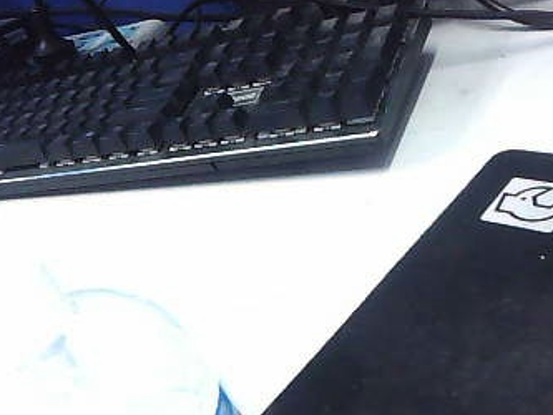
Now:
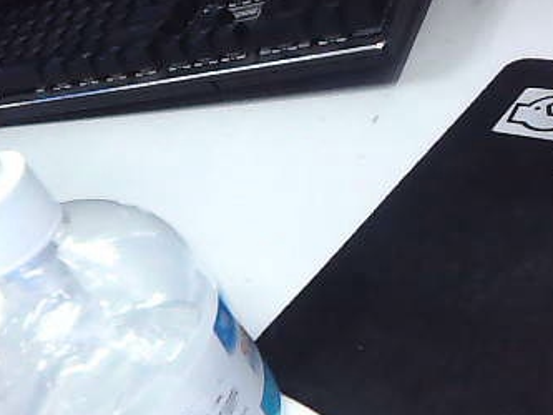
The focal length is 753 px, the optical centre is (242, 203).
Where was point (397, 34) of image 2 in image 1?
[390, 121]
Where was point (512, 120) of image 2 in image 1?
[499, 209]
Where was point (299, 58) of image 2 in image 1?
[296, 144]
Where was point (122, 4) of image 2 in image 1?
[125, 85]
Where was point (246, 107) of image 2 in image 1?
[244, 187]
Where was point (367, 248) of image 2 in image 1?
[361, 333]
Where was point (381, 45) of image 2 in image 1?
[374, 133]
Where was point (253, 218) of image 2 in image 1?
[250, 299]
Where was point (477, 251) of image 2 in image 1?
[467, 339]
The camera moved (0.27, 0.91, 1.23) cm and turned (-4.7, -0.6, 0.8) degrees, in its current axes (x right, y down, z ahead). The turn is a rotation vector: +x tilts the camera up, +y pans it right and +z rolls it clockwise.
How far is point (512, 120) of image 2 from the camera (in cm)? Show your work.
In image 1: (499, 209)
Lens distortion: small
With the camera's turn undone = (499, 209) rotated by (4.7, 0.6, -0.8) degrees = (508, 143)
Shift in y = 143 - 120 = 23 px
Pixels from centre = 143 - 203 = -60 px
Depth = (focal length * move down - pixels from centre * move ahead) / shift = (753 * 0.91 - (-60) * 1.23) / 23 = (685.23 - (-73.8)) / 23 = 759.03 / 23 = 33.0 cm
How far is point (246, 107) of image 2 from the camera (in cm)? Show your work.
In image 1: (244, 187)
Lens distortion: small
With the camera's turn undone = (244, 187) rotated by (4.7, 0.6, -0.8) degrees = (251, 125)
Shift in y = 125 - 107 = 18 px
Pixels from centre = 125 - 203 = -78 px
Depth = (focal length * move down - pixels from centre * move ahead) / shift = (753 * 0.91 - (-78) * 1.23) / 18 = (685.23 - (-95.94)) / 18 = 781.17 / 18 = 43.4 cm
